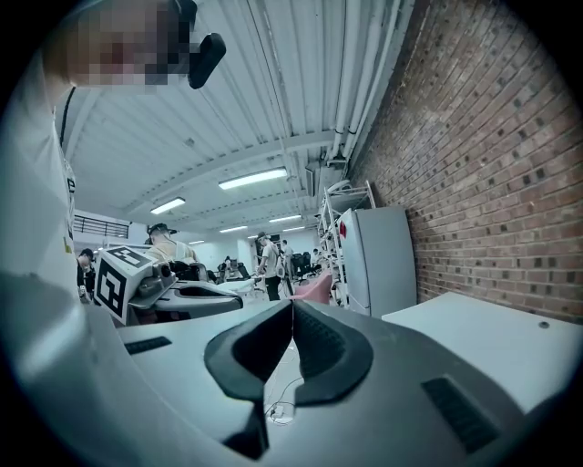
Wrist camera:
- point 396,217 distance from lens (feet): 3
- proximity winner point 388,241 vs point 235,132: point 388,241
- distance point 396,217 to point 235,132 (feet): 7
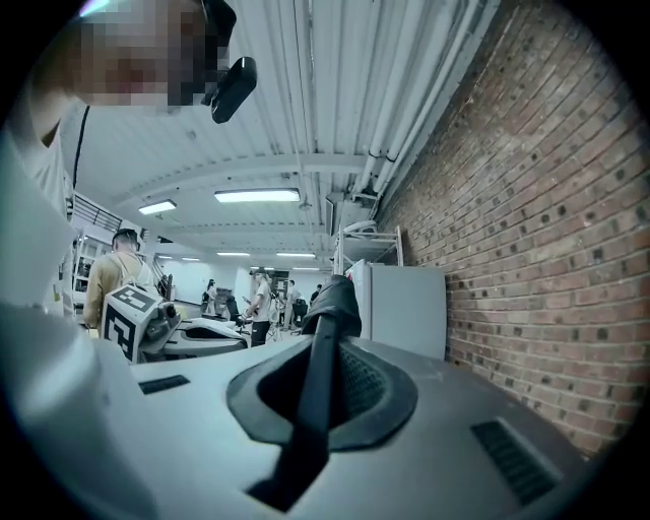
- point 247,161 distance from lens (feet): 5
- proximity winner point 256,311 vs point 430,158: point 430,158
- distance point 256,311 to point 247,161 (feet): 6
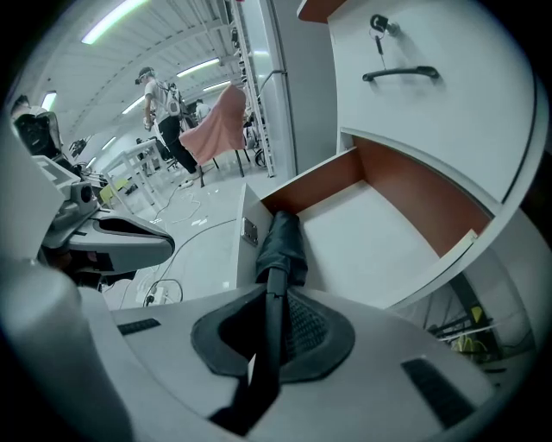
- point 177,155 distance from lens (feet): 4
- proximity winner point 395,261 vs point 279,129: point 395,261
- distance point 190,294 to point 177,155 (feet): 6
